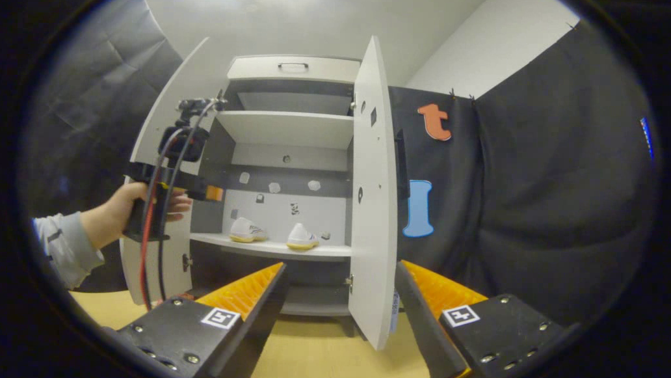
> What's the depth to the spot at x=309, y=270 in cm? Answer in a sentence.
The range from the camera to the spot at x=309, y=270 is 74.9 centimeters.
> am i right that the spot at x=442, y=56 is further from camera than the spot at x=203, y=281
yes
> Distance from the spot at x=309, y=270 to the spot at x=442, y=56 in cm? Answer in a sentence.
The direct distance between the spot at x=442, y=56 and the spot at x=309, y=270 works out to 232.5 centimeters.
